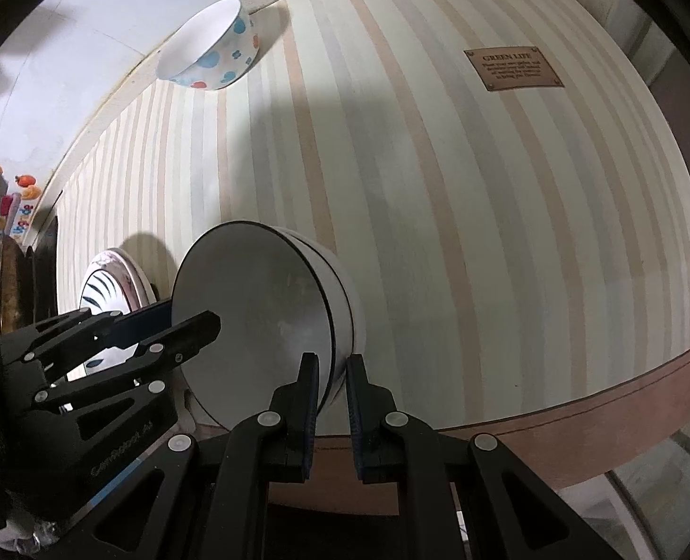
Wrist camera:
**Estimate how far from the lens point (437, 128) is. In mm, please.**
Around 177 mm.

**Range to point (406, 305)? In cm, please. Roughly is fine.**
Point (406, 305) sits about 18 cm away.

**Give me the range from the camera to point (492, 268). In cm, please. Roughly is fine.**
17 cm from the camera.

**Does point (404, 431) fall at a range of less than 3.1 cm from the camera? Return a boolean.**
false

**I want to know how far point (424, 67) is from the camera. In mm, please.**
Maybe 178 mm.

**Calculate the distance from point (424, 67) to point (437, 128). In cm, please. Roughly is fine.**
Around 6 cm, point to point.

